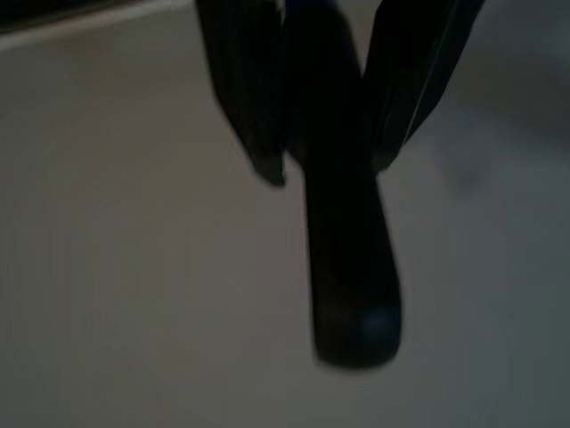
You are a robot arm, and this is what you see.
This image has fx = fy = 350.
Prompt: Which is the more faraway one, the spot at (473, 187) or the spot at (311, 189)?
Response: the spot at (473, 187)

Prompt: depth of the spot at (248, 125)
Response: roughly 0.071 m

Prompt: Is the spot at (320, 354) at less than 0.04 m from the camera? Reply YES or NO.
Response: NO

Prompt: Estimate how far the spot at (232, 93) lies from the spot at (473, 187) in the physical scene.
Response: roughly 0.221 m

